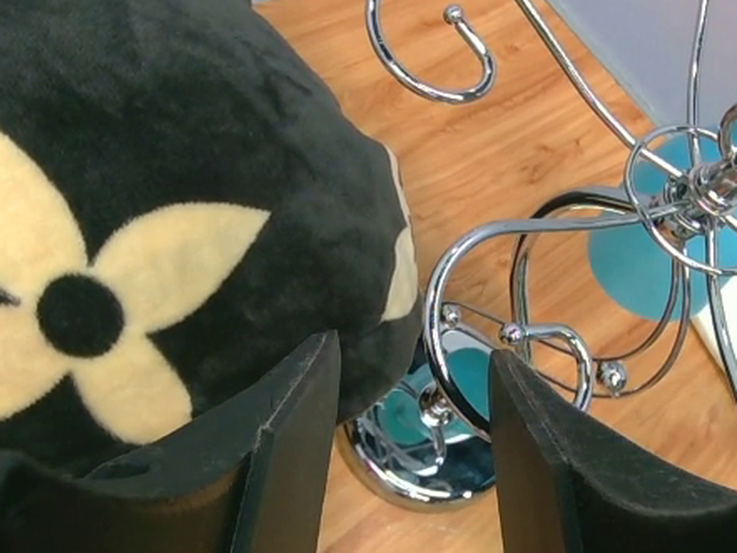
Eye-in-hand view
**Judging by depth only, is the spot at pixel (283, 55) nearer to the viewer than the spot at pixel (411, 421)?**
Yes.

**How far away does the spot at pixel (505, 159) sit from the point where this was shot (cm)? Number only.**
61.1

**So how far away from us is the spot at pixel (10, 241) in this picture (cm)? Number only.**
24.8

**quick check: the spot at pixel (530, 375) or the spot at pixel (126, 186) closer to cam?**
spot at pixel (530, 375)

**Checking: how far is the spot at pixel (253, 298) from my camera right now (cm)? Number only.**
30.5

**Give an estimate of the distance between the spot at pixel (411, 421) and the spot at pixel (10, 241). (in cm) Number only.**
29.9

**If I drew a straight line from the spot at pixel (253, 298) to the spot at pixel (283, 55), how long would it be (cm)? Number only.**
12.4

